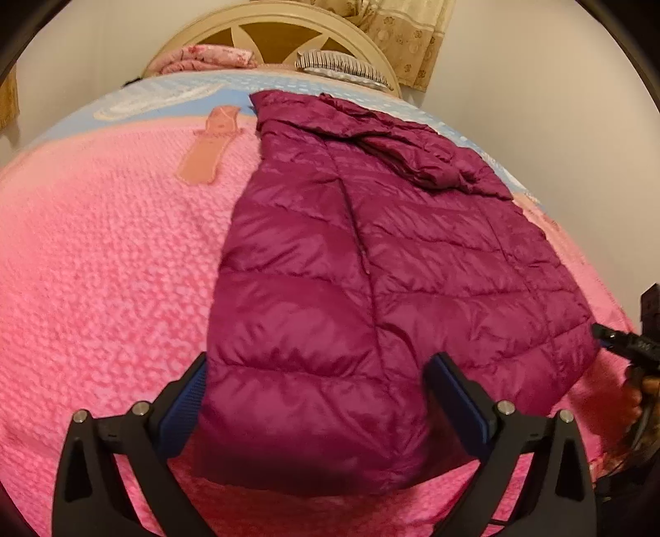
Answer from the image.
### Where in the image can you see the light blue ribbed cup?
I can't find the light blue ribbed cup in this picture.

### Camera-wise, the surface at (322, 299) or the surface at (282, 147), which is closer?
The closer one is the surface at (322, 299).

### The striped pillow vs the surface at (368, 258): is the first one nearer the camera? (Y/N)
N.

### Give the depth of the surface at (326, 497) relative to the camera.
Its depth is about 7.2 cm.

